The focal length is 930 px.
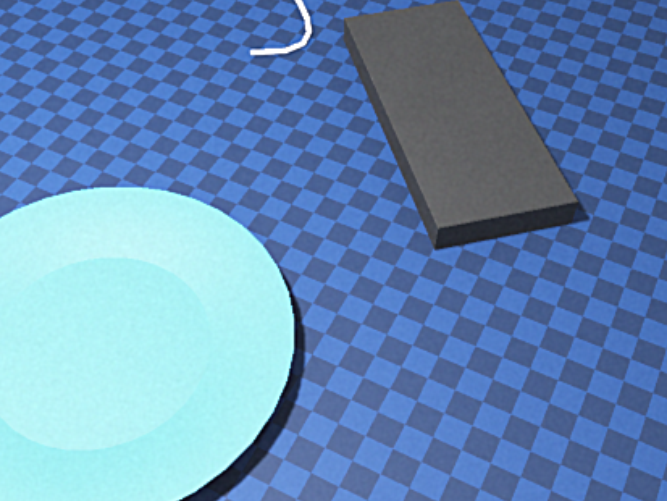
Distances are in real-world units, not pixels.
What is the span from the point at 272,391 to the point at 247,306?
0.065 metres

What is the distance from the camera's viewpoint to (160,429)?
0.526m

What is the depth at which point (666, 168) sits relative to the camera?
0.670 m

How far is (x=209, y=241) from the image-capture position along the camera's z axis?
0.602m

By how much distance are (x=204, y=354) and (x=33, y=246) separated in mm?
142

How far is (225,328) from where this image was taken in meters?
0.567

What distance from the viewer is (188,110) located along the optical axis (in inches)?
27.55

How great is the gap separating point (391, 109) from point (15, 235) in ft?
0.908

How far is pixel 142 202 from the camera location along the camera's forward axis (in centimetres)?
61.9

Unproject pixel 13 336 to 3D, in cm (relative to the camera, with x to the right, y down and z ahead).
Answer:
(-19.6, 5.3, 56.3)

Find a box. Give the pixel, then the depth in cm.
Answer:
(456, 126), 65.9 cm

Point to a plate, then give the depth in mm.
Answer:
[91, 357], 555 mm

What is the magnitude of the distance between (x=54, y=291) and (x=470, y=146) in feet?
0.975

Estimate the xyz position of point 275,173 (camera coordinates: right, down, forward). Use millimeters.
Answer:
(-42, -55, 660)

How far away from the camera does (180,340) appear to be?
565 millimetres

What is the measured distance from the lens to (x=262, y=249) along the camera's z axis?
0.593m
